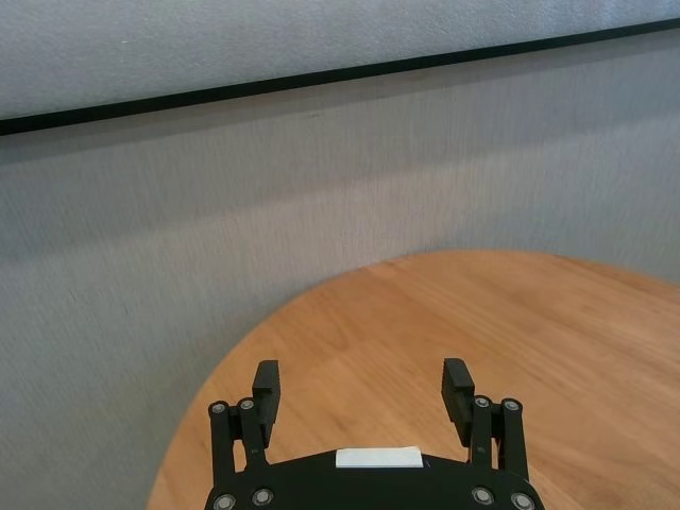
(1) distance the point at <292, 230> and the point at <606, 465>
(Unit: centimeters)
Solution: about 36.2 cm
(2) Which is further off, the point at <606, 465> or the point at <327, 142>?
Solution: the point at <327, 142>
(3) Estimate depth: the point at <405, 168>. (Unit: centimeters)
Solution: about 50.5 cm
(4) i need the depth for the point at <94, 451>
(Unit: centimeters)
Solution: about 53.9 cm
(5) So how far away from us is the point at <292, 230> in this picture (centimeters)?
Solution: about 48.9 cm
